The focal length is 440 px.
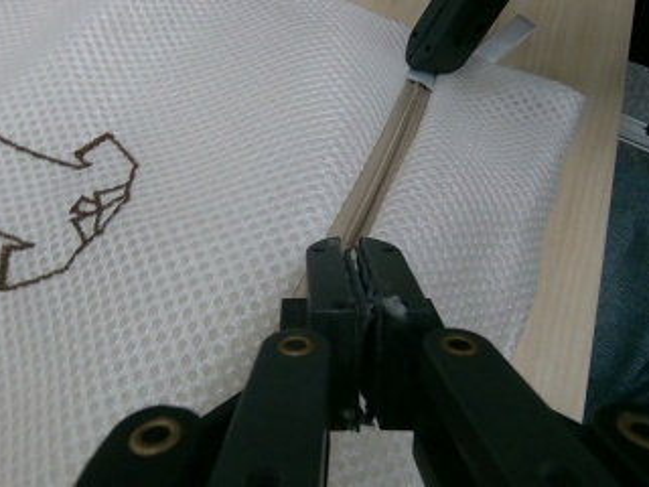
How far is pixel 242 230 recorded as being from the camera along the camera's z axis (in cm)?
14.9

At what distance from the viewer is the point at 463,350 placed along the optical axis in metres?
0.07

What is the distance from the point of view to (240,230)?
149mm

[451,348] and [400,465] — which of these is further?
[400,465]

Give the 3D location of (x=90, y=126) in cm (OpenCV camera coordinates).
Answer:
(-8.8, -4.4, 16.2)

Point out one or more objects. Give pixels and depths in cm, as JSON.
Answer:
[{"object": "brown outline drawing", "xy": [37, 210], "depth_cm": 14.6}]

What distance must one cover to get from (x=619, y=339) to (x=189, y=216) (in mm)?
229

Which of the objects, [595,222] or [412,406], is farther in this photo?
[595,222]

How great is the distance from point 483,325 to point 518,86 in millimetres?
117

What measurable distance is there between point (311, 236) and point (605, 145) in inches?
6.30

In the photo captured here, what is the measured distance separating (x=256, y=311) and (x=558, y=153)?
0.492 ft

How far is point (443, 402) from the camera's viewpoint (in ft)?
0.20

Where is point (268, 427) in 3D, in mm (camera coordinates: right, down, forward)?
(-7, 23, 55)

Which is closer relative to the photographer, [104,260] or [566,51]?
[104,260]

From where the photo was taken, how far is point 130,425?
0.190 feet

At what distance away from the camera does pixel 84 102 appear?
0.544 ft

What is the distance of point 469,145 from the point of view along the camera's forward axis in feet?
0.61

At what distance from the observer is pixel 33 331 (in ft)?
0.43
